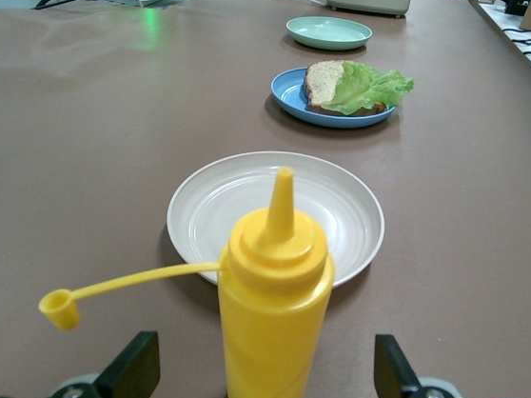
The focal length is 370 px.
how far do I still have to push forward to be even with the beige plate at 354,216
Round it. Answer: Still 20 cm.
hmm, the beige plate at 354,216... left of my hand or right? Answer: From what I can see, right.
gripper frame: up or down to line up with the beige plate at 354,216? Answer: The gripper should go up.
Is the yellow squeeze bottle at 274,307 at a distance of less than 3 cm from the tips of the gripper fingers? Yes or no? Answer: No.
